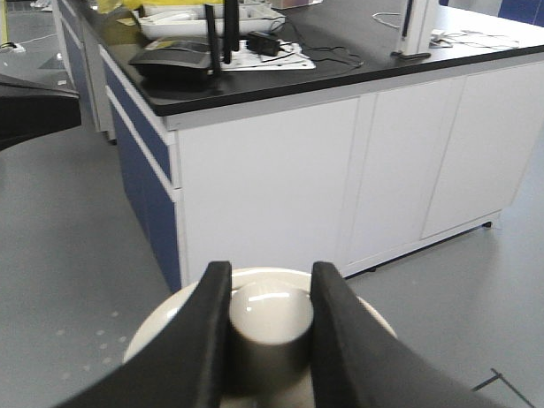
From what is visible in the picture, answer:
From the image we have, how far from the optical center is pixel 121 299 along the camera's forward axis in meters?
1.471

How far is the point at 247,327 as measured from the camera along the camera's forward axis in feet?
0.324

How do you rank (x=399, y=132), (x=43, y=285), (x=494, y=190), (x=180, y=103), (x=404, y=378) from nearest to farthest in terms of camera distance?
(x=404, y=378)
(x=180, y=103)
(x=399, y=132)
(x=43, y=285)
(x=494, y=190)

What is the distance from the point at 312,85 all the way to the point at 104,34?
0.721m

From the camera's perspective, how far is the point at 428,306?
158.6 centimetres

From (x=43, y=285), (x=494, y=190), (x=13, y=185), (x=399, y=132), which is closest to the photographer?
(x=399, y=132)

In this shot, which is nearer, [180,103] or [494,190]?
[180,103]

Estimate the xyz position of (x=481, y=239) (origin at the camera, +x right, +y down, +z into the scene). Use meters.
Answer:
(0.921, 0.156, 1.945)

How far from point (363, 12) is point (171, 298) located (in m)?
1.912

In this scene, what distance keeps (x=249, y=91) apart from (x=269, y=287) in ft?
2.990

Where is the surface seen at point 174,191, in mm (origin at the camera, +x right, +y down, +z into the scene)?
(-231, -31, 1046)

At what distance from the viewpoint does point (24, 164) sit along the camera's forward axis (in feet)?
7.307

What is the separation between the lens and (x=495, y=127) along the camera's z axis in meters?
1.524

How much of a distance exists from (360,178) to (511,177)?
2.643 ft

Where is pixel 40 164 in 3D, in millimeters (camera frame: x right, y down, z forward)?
(-1173, -201, 2231)

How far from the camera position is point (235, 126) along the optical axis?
3.340ft

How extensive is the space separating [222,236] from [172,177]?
0.228m

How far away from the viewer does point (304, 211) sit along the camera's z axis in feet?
4.171

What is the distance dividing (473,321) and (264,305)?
1645 millimetres

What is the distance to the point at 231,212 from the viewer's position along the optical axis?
114.3 centimetres

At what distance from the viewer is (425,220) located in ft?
5.265

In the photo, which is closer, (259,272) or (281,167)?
(259,272)
